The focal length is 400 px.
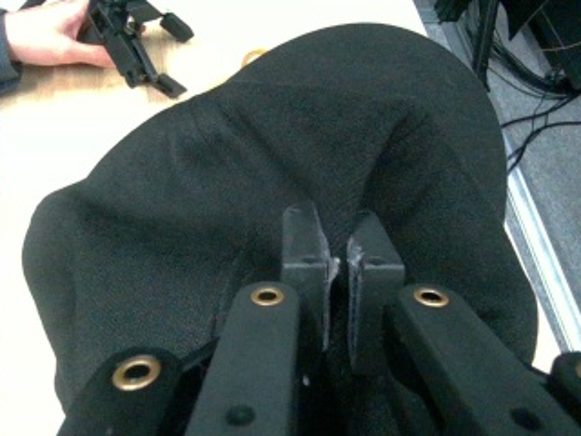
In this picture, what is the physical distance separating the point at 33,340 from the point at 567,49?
5.748 feet

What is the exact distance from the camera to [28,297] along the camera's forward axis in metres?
0.392

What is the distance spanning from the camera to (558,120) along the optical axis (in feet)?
4.857

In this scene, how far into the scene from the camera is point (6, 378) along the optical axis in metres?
0.365

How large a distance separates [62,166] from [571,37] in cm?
160.8

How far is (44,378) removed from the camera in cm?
37.2

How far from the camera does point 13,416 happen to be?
355 millimetres

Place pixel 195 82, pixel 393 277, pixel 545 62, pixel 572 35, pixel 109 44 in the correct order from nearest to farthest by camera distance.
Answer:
pixel 393 277 → pixel 109 44 → pixel 195 82 → pixel 572 35 → pixel 545 62

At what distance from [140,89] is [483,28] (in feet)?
4.256

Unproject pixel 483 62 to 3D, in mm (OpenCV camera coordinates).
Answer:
(700, -562, 1426)

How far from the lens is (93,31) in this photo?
0.444m

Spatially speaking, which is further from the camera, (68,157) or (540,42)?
(540,42)

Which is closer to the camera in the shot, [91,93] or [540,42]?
[91,93]

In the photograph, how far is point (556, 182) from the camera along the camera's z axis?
137.6 cm

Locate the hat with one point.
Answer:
(265, 180)

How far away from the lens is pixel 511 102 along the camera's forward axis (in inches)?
57.85

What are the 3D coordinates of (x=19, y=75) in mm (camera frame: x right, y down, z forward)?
(-307, -162, 440)

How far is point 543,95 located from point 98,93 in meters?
1.621
